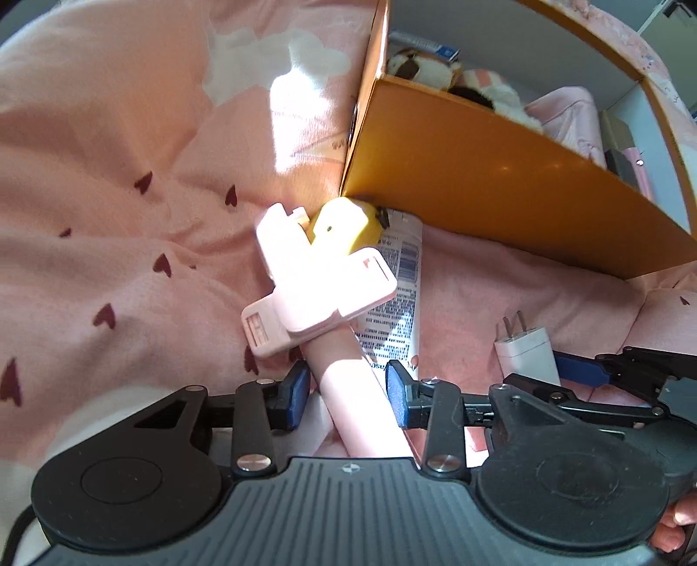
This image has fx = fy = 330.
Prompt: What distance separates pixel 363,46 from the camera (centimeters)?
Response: Maybe 25 centimeters.

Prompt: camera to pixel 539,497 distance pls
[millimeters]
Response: The depth is 43 millimeters.

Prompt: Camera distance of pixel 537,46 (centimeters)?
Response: 22 centimeters.

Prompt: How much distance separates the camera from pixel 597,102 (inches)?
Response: It's roughly 10 inches from the lens.

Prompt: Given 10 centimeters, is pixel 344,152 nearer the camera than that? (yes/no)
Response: No.

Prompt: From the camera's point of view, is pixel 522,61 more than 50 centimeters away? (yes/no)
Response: No.

